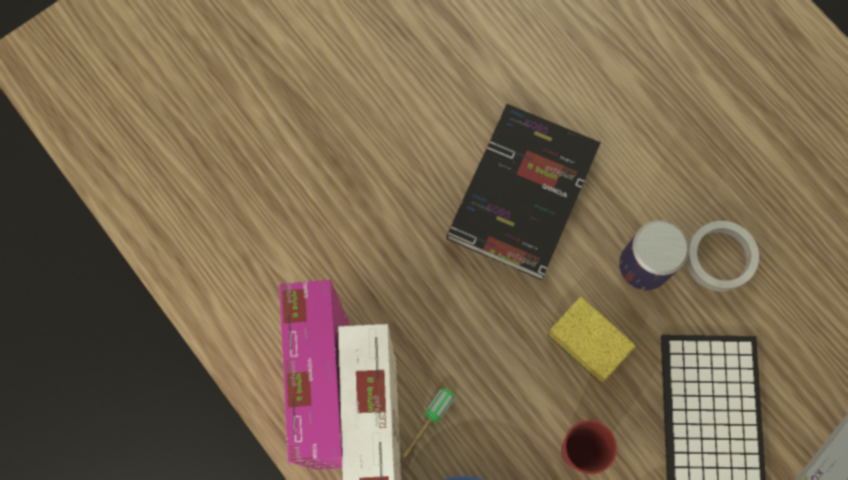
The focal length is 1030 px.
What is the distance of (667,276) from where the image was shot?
1.358 metres

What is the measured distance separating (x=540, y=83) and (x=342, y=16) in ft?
1.037

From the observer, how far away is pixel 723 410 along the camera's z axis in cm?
138.9

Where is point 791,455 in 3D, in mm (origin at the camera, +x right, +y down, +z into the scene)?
(498, 292, 1388)

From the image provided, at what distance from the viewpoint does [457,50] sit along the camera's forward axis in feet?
5.044

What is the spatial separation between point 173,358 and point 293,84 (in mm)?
758

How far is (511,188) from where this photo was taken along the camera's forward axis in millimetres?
1455

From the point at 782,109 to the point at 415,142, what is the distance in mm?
544

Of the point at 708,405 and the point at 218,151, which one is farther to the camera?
the point at 218,151

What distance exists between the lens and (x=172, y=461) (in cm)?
198.9

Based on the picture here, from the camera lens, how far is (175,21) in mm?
1551

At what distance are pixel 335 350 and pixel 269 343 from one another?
319 mm

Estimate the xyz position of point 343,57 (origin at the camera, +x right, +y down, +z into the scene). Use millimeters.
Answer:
(-121, -273, 1535)

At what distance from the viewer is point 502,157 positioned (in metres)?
1.467

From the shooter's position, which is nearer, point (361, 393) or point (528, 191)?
point (361, 393)

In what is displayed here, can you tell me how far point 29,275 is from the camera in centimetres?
208.2

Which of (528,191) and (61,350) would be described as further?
(61,350)
